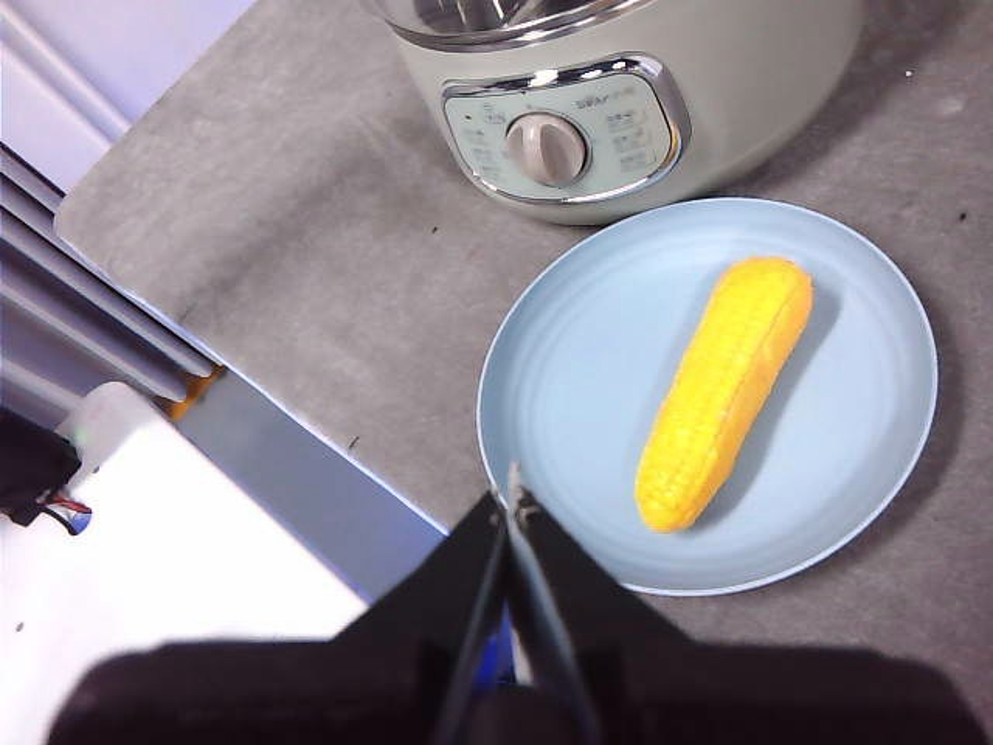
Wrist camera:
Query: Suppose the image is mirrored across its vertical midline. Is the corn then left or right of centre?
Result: left
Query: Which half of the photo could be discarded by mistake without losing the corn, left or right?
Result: left
